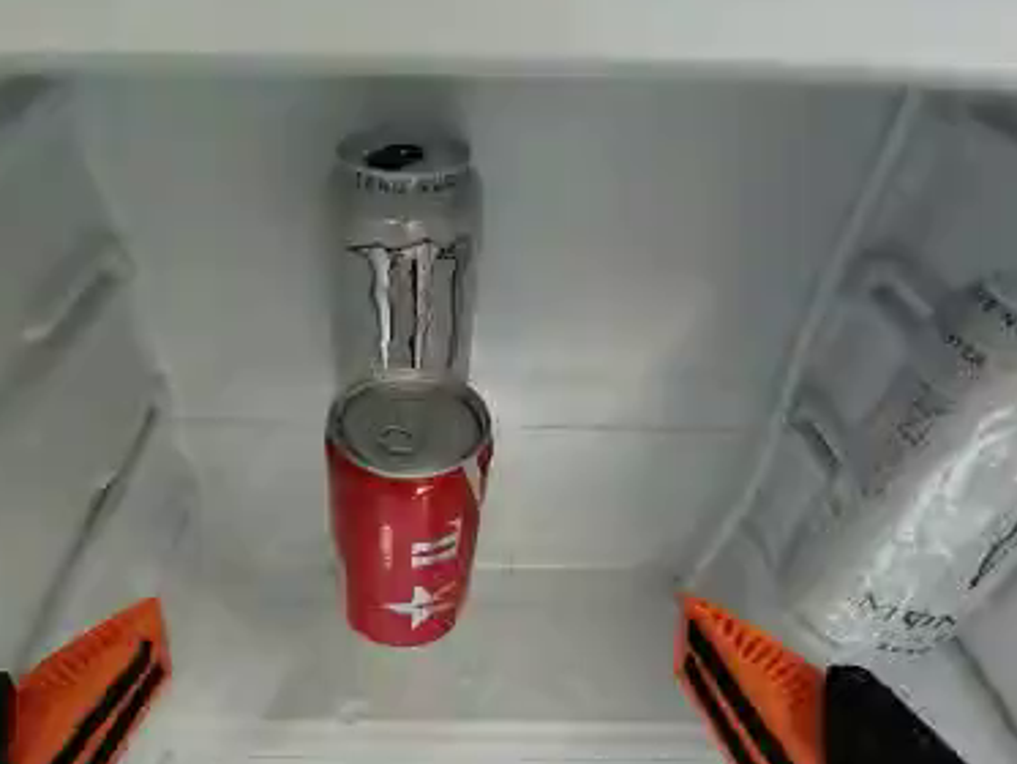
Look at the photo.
Suppose the photo is turned upside down. Does the silver can at (404, 186) end up nearer the top than the red can at (410, 443)? Answer: no
In a y-up frame laid over the photo, is the y component of the offset vector from the red can at (410, 443) toward the silver can at (404, 186) negative or positive? Answer: positive
